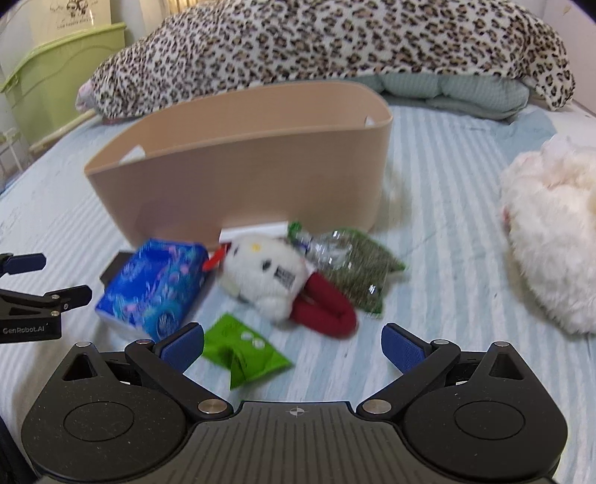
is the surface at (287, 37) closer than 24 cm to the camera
no
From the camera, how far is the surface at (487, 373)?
6.2 cm
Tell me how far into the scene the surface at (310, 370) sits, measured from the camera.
17.8 cm
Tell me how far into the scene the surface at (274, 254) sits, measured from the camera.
19.0 cm
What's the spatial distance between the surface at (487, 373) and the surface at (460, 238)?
21.5 cm
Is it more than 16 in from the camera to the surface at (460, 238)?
no
